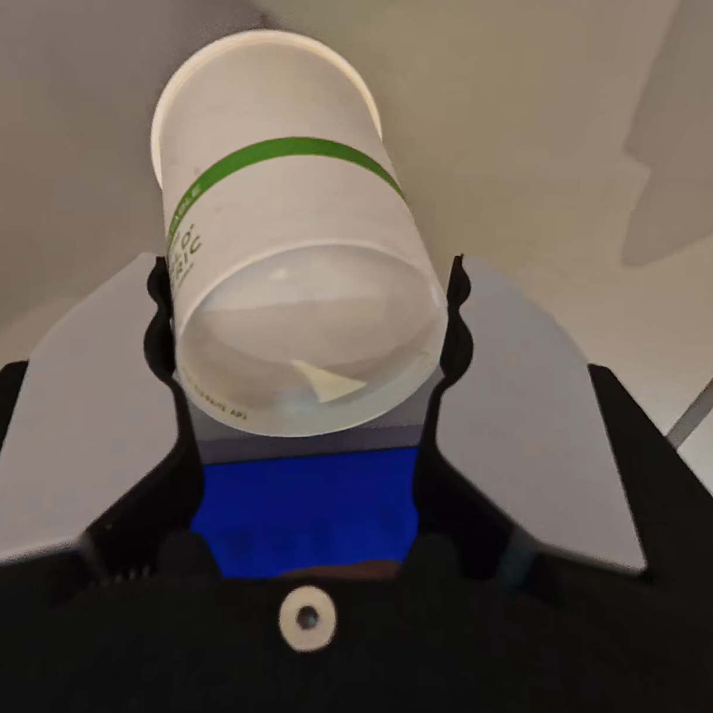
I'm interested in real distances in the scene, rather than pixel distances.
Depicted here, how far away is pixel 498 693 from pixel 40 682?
43 millimetres

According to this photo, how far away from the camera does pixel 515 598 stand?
5.7cm

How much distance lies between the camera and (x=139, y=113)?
15.4 cm

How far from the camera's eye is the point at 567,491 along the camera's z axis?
0.238ft

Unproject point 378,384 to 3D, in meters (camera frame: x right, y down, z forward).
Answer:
(0.004, 0.006, 0.119)

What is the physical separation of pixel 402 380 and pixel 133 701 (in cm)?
8.4

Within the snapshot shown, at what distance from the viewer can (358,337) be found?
0.350ft

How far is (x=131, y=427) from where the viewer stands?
74mm

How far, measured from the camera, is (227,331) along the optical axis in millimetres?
98

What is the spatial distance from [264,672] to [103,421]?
45 millimetres

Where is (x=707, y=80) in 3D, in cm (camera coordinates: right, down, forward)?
(14.5, -11.6, 19.7)

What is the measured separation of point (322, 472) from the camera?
1.098 feet

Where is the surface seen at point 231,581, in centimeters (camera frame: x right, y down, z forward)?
(-1.4, 2.4, 5.5)

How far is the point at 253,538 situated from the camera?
0.293 metres

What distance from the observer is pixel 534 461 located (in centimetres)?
7.6
